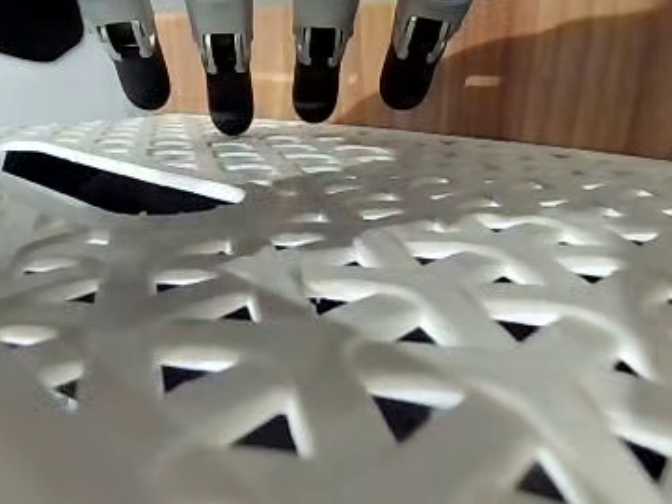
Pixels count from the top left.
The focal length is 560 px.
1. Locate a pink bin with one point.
not visible
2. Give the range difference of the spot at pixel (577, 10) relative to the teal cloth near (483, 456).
not in view
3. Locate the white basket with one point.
(442, 307)
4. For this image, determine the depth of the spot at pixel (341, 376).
5.1 centimetres
